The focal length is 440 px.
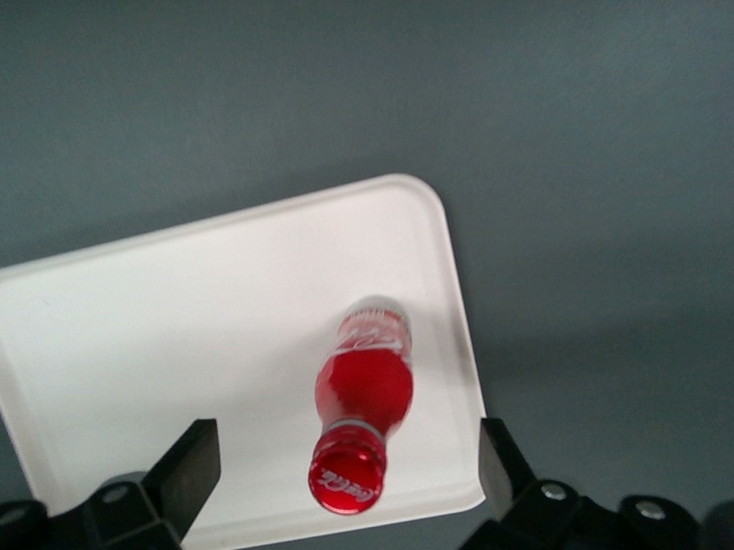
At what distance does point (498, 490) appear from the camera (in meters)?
0.11

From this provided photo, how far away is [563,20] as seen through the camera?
28.8 cm

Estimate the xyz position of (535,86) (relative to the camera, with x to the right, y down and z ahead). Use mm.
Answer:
(109, -127, 295)

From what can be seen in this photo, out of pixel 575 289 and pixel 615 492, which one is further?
pixel 615 492

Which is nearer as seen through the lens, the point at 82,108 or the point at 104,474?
the point at 82,108

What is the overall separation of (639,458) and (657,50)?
0.30 meters

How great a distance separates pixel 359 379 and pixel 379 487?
5.6 cm

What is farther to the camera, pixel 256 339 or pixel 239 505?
pixel 239 505

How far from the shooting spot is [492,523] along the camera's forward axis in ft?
0.25

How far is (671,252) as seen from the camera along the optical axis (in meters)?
0.31

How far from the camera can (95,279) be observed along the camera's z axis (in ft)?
1.06

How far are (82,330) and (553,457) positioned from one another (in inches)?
14.71

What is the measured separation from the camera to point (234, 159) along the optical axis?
0.31 m

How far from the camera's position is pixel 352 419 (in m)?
0.18

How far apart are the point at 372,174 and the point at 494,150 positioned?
8.6 centimetres

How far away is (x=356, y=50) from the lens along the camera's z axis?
0.967 ft

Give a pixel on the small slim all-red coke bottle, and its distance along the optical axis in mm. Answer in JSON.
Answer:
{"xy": [358, 430], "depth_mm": 176}

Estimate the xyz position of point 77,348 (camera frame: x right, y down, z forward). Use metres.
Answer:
(-0.224, 0.056, 0.333)
